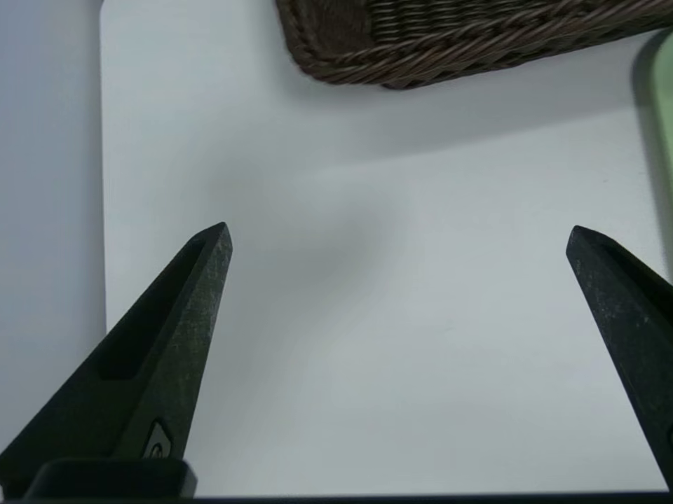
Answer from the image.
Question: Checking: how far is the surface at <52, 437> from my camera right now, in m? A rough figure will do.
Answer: 0.07 meters

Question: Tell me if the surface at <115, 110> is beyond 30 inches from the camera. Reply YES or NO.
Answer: NO

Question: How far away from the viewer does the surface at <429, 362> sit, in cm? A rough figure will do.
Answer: 30 centimeters

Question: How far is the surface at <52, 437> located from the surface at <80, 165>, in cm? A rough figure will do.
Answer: 38 centimeters

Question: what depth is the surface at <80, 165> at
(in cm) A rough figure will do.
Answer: 39 centimeters

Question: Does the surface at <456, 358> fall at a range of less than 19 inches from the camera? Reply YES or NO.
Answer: YES

